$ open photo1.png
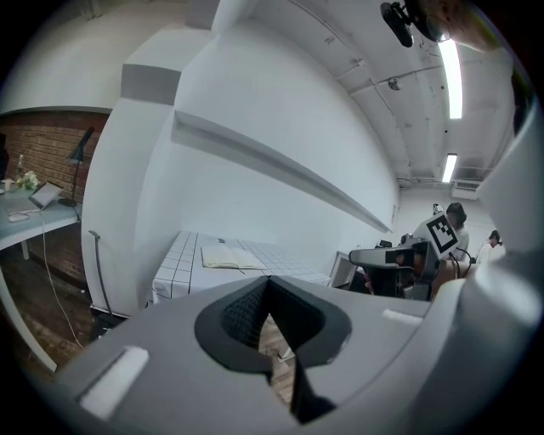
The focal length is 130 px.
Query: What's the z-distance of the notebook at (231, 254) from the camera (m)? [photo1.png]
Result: 0.62
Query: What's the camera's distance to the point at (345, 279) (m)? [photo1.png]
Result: 1.99
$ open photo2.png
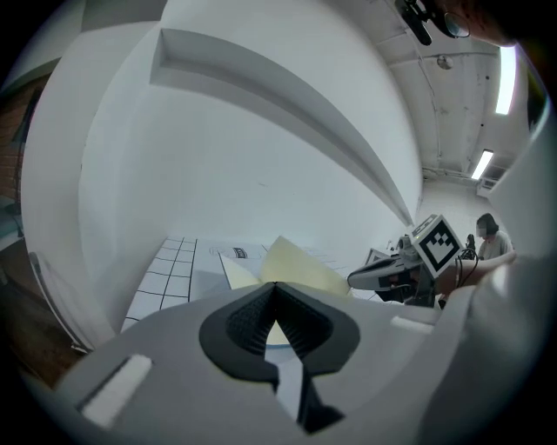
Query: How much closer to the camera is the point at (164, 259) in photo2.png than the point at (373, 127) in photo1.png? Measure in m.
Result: 1.48
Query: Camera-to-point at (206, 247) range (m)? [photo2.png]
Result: 0.45
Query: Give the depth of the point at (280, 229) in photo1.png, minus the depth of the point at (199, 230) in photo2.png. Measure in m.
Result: 0.68
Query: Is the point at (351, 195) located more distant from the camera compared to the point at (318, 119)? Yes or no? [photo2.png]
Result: Yes.
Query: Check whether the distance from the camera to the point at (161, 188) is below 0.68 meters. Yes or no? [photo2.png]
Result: Yes.
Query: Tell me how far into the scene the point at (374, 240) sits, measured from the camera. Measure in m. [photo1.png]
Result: 2.53
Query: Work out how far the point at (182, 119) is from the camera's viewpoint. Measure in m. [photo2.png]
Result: 0.34
